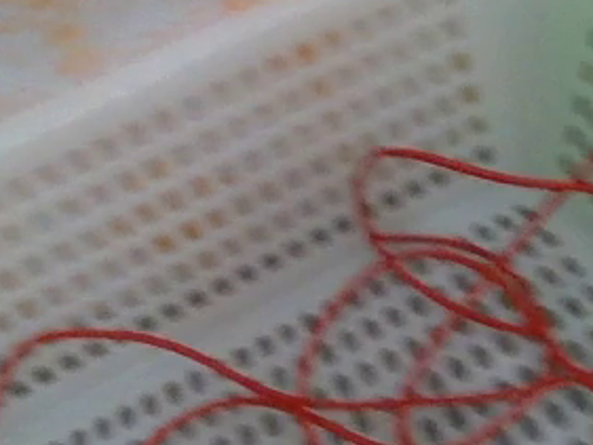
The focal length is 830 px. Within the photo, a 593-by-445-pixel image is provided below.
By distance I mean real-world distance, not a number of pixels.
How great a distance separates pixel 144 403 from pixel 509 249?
5.80 inches

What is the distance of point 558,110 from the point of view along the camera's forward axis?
291 millimetres

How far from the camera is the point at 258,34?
279mm

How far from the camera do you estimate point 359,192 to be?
12.62 inches

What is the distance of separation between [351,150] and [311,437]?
0.346 feet

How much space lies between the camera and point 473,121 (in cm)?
31.6

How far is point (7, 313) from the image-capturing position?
30.8cm

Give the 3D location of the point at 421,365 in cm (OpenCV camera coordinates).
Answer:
(4.4, 5.0, 28.7)

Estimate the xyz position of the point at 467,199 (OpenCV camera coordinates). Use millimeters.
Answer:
(69, -9, 328)

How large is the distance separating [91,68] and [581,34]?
0.162 meters

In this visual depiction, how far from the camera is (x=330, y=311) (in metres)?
0.312

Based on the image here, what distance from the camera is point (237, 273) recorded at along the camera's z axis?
1.068 ft

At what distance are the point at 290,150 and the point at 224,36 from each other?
4.8cm

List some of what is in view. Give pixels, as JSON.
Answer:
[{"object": "red wires", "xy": [515, 357]}]

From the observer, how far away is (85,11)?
0.268 meters

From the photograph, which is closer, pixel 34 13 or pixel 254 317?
pixel 34 13

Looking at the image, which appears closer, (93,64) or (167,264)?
(93,64)

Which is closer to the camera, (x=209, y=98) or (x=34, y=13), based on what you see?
(x=34, y=13)
